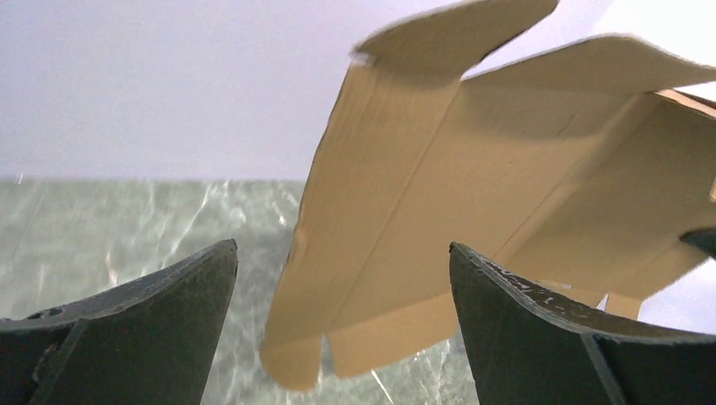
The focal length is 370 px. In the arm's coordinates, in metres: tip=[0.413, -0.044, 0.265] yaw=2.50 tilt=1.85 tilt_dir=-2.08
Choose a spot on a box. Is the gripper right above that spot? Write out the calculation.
Box: pixel (540, 160)
Spot straight below the gripper: below the image
Gap right in the image ≈ 0.146 m
Gap up in the image ≈ 0.142 m
Image right, in the arm's axes = (cos(yaw), sin(yaw)) = (cos(2.50), sin(2.50)) = (-0.801, 0.598)
Image up, in the arm's axes = (-sin(yaw), cos(yaw)) = (-0.598, -0.801)
Move = gap right × image right + gap up × image up = 0.146 × (-0.801, 0.598) + 0.142 × (-0.598, -0.801) = (-0.202, -0.026) m
Goal = tip + move = (0.413, -0.044) + (-0.202, -0.026) = (0.211, -0.070) m
Length of the move = √((-0.202)² + (-0.026)²) = 0.204 m
Lined up (within 0.02 m)? 0.204 ≥ 0.02, so no
